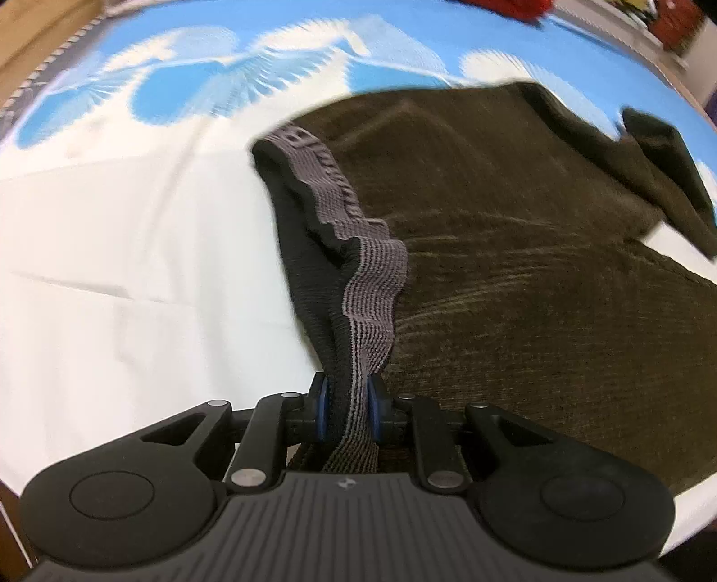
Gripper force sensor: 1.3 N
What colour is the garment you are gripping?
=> The garment is dark olive brown.
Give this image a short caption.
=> Gripper holding a dark garment's ribbed edge
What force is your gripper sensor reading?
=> My gripper force sensor reads 1.3 N.
Guess how far the blue-and-white sheet @ 133,269 is from the lens. A rough figure will do. Say it as you would aloud.
=> two hundred seventeen millimetres
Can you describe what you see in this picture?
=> My black gripper is holding the ribbed edge of a dark olive-brown garment spread out on a white sheet with a blue pattern.
